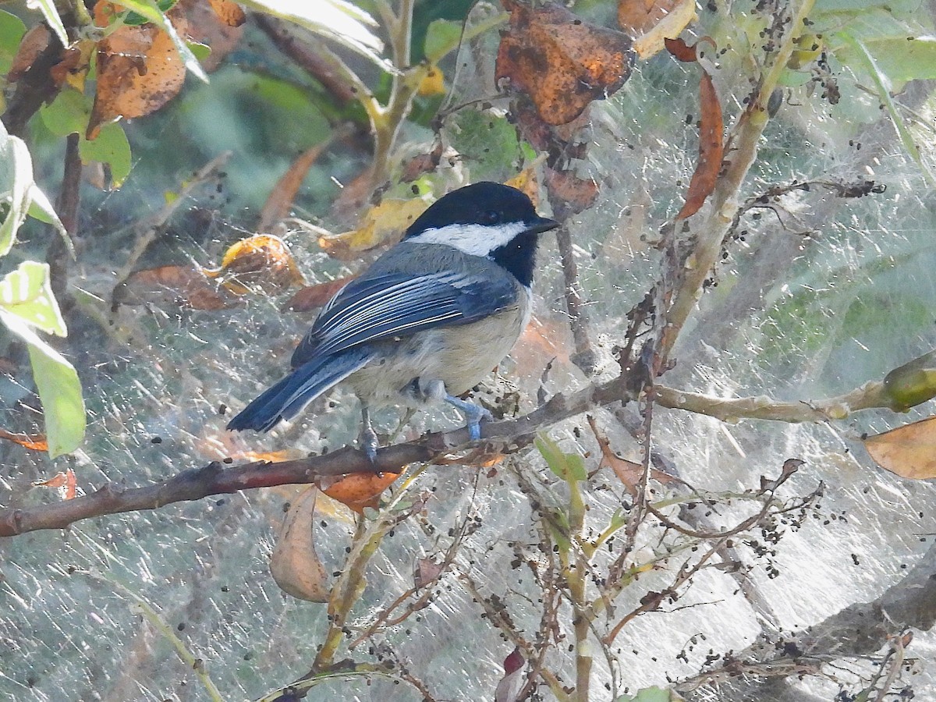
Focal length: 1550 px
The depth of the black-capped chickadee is fifty-two centimetres.
